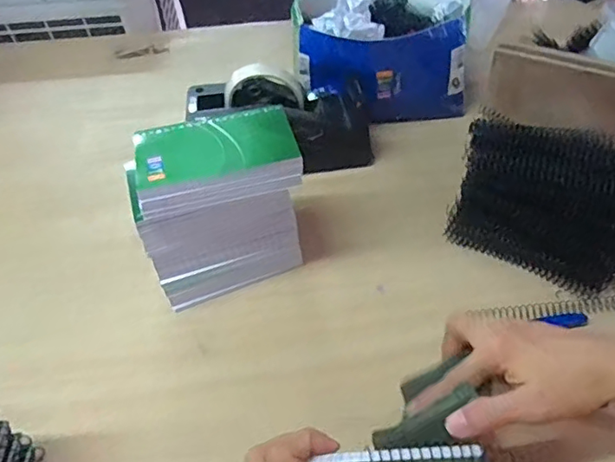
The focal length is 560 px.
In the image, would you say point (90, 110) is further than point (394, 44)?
Yes

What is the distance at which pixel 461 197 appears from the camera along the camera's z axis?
574 mm

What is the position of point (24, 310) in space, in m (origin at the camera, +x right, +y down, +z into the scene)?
(-0.284, 0.079, 0.589)

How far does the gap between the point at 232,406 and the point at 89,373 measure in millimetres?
140

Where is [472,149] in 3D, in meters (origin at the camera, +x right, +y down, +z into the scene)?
(0.172, -0.085, 0.567)

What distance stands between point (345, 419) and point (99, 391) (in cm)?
21.6

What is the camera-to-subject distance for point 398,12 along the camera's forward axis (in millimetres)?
758

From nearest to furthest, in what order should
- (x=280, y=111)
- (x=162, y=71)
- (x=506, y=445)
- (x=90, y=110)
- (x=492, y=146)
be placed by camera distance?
(x=506, y=445) < (x=280, y=111) < (x=492, y=146) < (x=90, y=110) < (x=162, y=71)

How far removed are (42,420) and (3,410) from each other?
0.04 m

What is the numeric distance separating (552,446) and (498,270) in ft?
0.60

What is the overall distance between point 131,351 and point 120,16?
0.64 metres

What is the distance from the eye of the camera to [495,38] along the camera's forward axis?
876mm

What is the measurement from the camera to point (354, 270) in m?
0.57

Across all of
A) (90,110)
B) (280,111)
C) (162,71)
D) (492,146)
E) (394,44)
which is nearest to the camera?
(280,111)

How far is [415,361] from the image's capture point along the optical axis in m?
0.48

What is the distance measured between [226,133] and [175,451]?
0.26m

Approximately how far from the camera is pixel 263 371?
0.49 m

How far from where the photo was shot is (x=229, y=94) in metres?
0.62

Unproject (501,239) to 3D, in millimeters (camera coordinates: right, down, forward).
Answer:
(198, 9, 558)

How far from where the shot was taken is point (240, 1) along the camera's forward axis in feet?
7.78

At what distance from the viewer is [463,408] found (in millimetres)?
356

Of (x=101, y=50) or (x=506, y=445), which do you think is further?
(x=101, y=50)

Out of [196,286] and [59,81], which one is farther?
[59,81]
